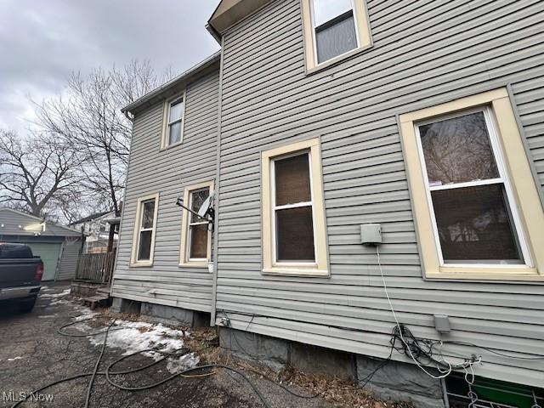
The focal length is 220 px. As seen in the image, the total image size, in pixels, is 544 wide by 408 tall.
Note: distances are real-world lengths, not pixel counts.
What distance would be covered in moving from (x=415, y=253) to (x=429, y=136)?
1.46 m

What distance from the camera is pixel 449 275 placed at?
7.43 ft

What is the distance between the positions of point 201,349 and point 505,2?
6.54 metres

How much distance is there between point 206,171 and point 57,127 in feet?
41.6

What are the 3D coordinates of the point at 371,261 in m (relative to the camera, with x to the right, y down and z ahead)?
(1.24, 0.72, 2.70)

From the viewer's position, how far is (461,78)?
8.32ft

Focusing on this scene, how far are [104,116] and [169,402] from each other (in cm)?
1471

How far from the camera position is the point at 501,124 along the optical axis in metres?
2.25

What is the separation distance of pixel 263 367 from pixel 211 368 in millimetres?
820

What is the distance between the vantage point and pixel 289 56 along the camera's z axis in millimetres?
3918

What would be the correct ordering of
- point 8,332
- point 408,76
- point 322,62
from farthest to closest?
point 8,332, point 322,62, point 408,76

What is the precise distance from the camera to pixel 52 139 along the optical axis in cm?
1282

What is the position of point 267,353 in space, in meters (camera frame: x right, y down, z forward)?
(-0.07, 2.30, 3.33)

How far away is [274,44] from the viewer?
415cm

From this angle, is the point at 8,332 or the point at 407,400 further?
the point at 8,332

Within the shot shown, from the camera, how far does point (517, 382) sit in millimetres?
1927

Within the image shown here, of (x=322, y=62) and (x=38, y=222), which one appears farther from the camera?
(x=38, y=222)

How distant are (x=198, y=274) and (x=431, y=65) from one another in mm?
5504

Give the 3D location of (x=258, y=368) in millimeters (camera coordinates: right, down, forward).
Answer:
(-202, 2525, 3316)

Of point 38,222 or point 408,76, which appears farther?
point 38,222

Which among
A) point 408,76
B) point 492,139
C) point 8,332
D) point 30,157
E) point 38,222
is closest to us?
point 492,139

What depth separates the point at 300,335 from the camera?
3.00 m

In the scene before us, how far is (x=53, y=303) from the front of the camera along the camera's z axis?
25.6 ft
